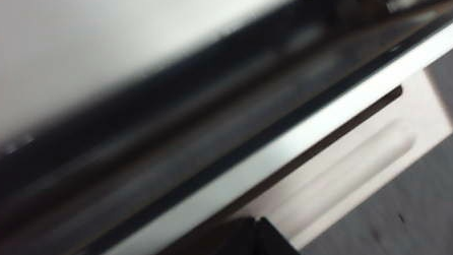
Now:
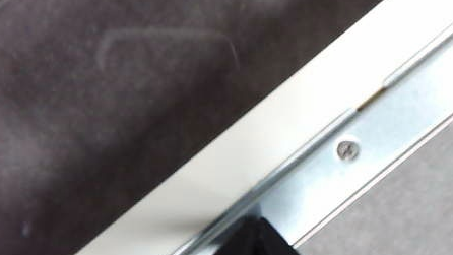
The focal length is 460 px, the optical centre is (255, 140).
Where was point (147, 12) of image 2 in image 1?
hidden
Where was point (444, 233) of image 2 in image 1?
out of view
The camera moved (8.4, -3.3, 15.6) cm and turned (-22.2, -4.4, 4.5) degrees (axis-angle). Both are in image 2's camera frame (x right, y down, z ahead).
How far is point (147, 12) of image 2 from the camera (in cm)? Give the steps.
Match in image 1: hidden, so can't triangulate
Depth by eye ≈ 16.1 cm
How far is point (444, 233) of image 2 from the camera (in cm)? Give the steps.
Match in image 1: out of view, so can't triangulate
Depth by eye ≈ 19.1 cm
